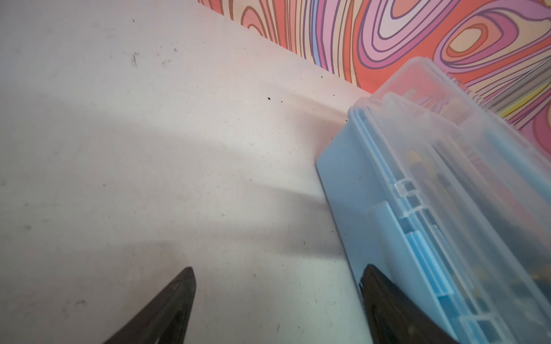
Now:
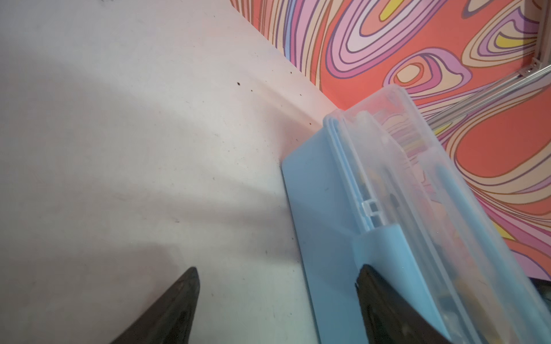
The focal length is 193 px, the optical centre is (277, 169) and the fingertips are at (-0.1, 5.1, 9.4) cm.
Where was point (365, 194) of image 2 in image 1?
[398, 175]
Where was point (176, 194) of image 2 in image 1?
[220, 204]
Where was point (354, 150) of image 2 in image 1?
[381, 133]
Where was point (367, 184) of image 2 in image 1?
[399, 164]
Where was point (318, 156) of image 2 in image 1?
[348, 147]
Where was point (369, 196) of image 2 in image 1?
[402, 175]
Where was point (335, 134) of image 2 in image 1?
[360, 122]
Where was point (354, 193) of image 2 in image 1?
[386, 176]
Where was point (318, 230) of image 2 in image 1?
[357, 220]
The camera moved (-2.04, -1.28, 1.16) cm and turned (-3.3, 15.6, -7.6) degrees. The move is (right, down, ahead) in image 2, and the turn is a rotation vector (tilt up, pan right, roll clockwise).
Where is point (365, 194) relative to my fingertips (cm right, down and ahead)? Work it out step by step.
Same point in image 1: (398, 175)
Lens distortion: small
Corrected for the turn = (398, 175) rotated by (3.3, -15.6, 7.6) degrees = (333, 175)
Shift in x = 333 - 365 = -32 px
Pixels from centre = 333 - 277 = 56 px
Depth = (focal length * move right - pixels from centre * move ahead) / shift = (193 * (-2.04) - 56 * 1.16) / (-32) = (-393.72 - 64.96) / (-32) = -458.68 / (-32) = 14.3 cm
Right of the camera = (x - centre x) * depth / focal length = (365 - 277) * 14.3 / 193 = 6.5 cm
Down from the camera = (y - centre y) * depth / focal length = (194 - 169) * 14.3 / 193 = 1.9 cm
From the fingertips = (right, down, depth) - fingertips = (6.5, 1.9, 14.3) - (-0.1, 5.1, 9.4) = (6.6, -3.2, 4.9) cm
Would the fingertips close on that exact spot? no
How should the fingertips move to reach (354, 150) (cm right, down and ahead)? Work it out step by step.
Same point in image 1: (381, 133)
Lens distortion: small
Corrected for the turn = (381, 133) rotated by (3.3, -15.6, 7.6) degrees = (325, 135)
Shift in x = 325 - 354 = -29 px
Pixels from centre = 325 - 277 = 48 px
Depth = (focal length * move right - pixels from centre * move ahead) / shift = (193 * (-2.04) - 48 * 1.16) / (-29) = (-393.72 - 55.68) / (-29) = -449.4 / (-29) = 15.5 cm
Right of the camera ~ 6.3 cm
Down from the camera ~ -1.4 cm
From the fingertips = (right, down, depth) - fingertips = (6.3, -1.4, 15.5) - (-0.1, 5.1, 9.4) = (6.4, -6.5, 6.1) cm
Would the fingertips close on that exact spot? no
